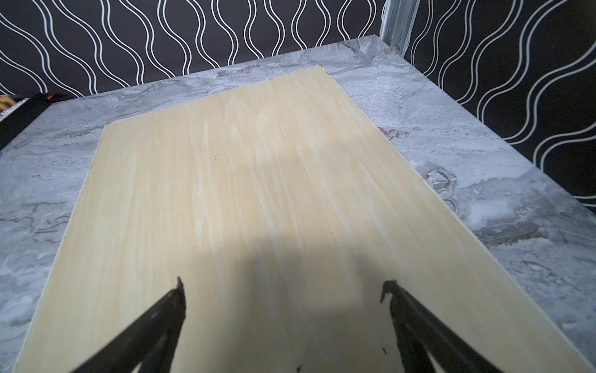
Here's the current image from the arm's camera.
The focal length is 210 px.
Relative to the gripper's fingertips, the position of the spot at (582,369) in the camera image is lower.
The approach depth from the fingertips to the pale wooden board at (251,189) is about 102 mm.
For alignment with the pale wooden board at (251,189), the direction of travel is left.
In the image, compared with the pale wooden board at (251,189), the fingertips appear lower.
